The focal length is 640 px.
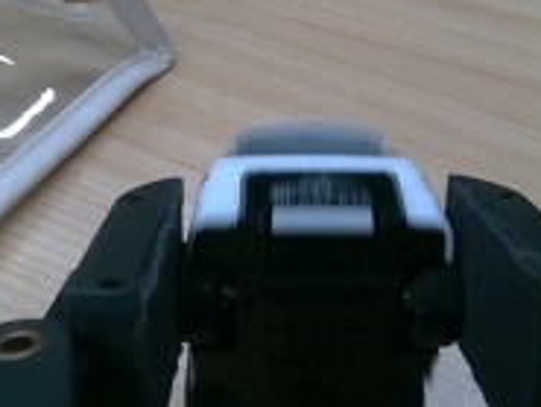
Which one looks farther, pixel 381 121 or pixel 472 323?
pixel 381 121

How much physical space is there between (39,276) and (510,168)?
130 millimetres

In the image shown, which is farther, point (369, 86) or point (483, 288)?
point (369, 86)

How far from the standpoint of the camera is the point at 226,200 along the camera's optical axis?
9.6 cm

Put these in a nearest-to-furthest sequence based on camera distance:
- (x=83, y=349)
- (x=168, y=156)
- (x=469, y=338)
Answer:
(x=83, y=349)
(x=469, y=338)
(x=168, y=156)

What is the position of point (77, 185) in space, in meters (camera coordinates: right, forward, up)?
(-0.054, 0.176, 0.005)

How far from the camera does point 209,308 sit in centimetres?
9.2

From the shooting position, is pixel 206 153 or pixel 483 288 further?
pixel 206 153

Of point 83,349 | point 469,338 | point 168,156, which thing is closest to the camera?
point 83,349

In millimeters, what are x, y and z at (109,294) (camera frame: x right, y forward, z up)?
(-18, 70, -10)

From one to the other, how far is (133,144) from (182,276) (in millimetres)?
101

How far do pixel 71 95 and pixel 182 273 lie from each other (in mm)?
124

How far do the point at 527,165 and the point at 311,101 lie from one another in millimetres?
65

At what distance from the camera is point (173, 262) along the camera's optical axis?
0.294ft

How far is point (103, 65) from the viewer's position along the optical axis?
0.674ft

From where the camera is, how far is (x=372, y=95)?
0.646 feet

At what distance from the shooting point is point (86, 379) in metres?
0.069

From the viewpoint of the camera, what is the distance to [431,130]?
187 millimetres

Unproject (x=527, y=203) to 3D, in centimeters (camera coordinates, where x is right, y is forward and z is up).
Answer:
(3.7, 9.2, 0.0)

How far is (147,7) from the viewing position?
18.8cm

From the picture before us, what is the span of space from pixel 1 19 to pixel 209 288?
17.4cm

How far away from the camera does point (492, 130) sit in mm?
187

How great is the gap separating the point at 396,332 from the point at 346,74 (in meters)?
0.124
